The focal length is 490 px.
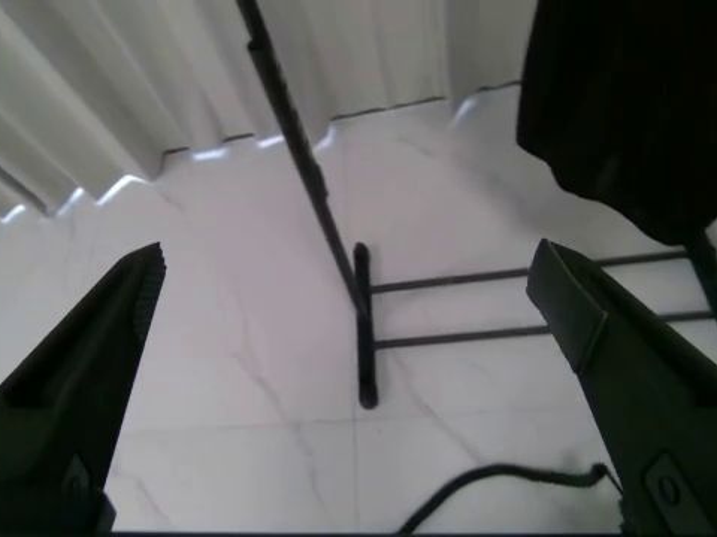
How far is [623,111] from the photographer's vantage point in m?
0.668

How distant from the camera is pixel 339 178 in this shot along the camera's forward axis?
1364mm

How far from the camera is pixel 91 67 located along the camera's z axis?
1.197 m

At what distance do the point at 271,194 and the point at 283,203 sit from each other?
0.054 meters

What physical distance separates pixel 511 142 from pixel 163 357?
3.481 ft

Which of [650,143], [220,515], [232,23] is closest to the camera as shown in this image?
[650,143]

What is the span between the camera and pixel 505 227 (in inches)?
47.66

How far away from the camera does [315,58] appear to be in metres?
1.279

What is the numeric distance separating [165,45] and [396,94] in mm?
647

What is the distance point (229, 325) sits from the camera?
3.891ft

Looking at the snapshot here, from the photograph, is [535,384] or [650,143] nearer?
[650,143]

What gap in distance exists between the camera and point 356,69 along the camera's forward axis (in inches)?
52.48

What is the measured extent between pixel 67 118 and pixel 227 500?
3.535ft

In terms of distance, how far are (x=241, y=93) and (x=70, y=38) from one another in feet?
1.447

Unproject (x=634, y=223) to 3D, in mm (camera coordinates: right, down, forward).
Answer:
(427, -71, 801)

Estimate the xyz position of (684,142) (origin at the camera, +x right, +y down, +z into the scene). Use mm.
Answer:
(395, -154, 631)

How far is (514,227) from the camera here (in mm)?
1207

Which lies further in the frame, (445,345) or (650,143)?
(445,345)

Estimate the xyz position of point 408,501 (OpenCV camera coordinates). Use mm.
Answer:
(94, 450, 944)

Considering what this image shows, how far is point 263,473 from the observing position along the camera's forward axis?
100.3 centimetres

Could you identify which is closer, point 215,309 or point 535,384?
point 535,384

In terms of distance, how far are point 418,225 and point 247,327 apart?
500mm

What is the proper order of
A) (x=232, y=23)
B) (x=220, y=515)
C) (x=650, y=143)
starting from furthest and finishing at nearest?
(x=232, y=23) → (x=220, y=515) → (x=650, y=143)
